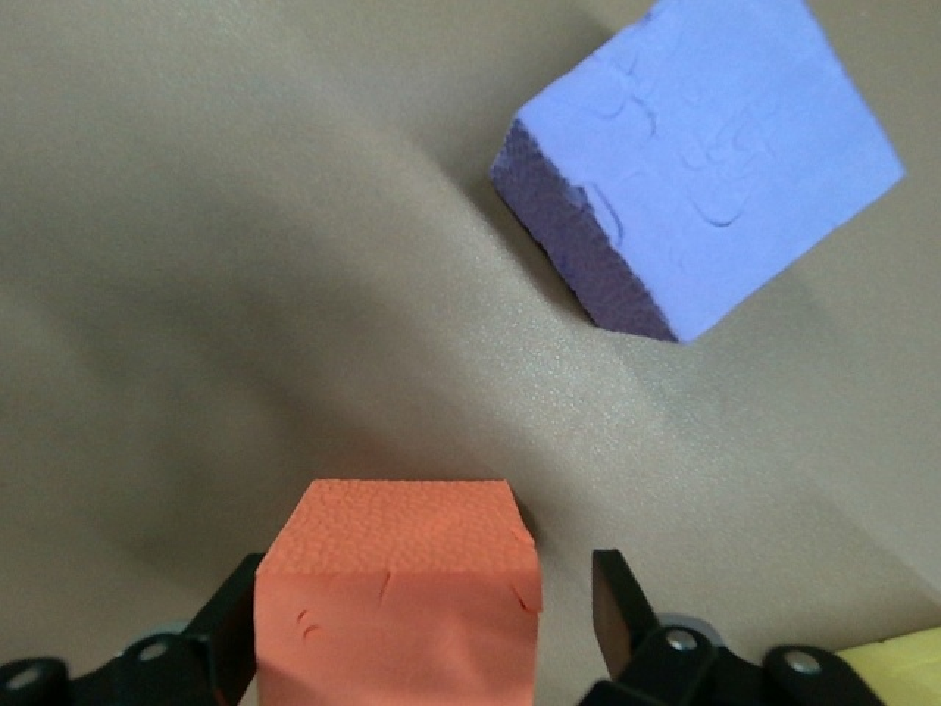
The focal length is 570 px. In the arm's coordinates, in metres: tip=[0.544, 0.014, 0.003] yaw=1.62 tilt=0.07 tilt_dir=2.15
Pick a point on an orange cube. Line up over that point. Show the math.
Orange cube: at (400, 587)
Going straight down, the gripper lands at: (436, 562)
Error right in the image ≈ -0.007 m
Error up in the image ≈ 0.018 m, after correcting for the viewing angle (in raw pixels, the point is below the landing spot)
Image right, in the arm's axes = (cos(yaw), sin(yaw)) = (cos(1.62), sin(1.62)) = (-0.049, 0.999)
Image up, in the arm's axes = (-sin(yaw), cos(yaw)) = (-0.999, -0.049)
Move = error right · image right + error up · image up = -0.007 · (-0.049, 0.999) + 0.018 · (-0.999, -0.049) = (-0.018, -0.008) m
Goal = tip + move = (0.544, 0.014) + (-0.018, -0.008) = (0.526, 0.006) m
Distance to move = √((-0.018)² + (-0.008)²) = 0.01970 m
Lined up before the move (within 0.02 m)? 0.01970 < 0.02, so yes
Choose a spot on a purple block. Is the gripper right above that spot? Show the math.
Purple block: at (710, 143)
Going straight down, the gripper lands at: (436, 562)
Error right in the image ≈ 0.055 m
Error up in the image ≈ 0.105 m
Image right, in the arm's axes = (cos(yaw), sin(yaw)) = (cos(1.62), sin(1.62)) = (-0.049, 0.999)
Image up, in the arm's axes = (-sin(yaw), cos(yaw)) = (-0.999, -0.049)
Move = error right · image right + error up · image up = 0.055 · (-0.049, 0.999) + 0.105 · (-0.999, -0.049) = (-0.108, 0.050) m
Goal = tip + move = (0.544, 0.014) + (-0.108, 0.050) = (0.436, 0.064) m
Distance to move = √((-0.108)² + 0.050²) = 0.119 m
Lined up (within 0.02 m)? 0.119 ≥ 0.02, so no
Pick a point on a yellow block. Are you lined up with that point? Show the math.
Yellow block: at (900, 669)
Going straight down, the gripper lands at: (436, 562)
Error right in the image ≈ 0.141 m
Error up in the image ≈ -0.039 m
Image right, in the arm's axes = (cos(yaw), sin(yaw)) = (cos(1.62), sin(1.62)) = (-0.049, 0.999)
Image up, in the arm's axes = (-sin(yaw), cos(yaw)) = (-0.999, -0.049)
Move = error right · image right + error up · image up = 0.141 · (-0.049, 0.999) + (-0.039) · (-0.999, -0.049) = (0.032, 0.143) m
Goal = tip + move = (0.544, 0.014) + (0.032, 0.143) = (0.576, 0.157) m
Distance to move = √(0.032² + 0.143²) = 0.147 m
Lined up (within 0.02 m)? 0.147 ≥ 0.02, so no
